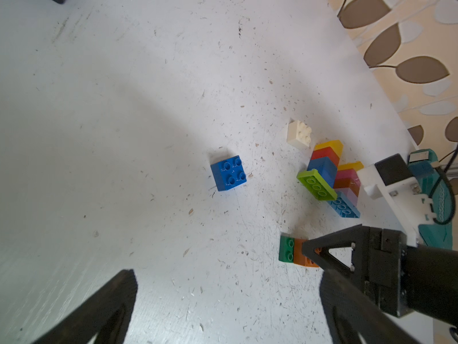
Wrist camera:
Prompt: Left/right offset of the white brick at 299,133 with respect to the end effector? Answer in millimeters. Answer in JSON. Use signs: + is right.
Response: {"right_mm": 109}

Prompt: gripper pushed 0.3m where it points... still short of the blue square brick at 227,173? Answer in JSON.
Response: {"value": false}

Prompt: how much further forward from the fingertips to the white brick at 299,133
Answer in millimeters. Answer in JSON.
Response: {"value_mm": 223}

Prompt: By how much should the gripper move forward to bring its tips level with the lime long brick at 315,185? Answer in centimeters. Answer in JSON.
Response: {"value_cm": 19.6}

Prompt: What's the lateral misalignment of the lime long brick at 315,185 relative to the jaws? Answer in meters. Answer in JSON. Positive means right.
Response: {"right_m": 0.137}

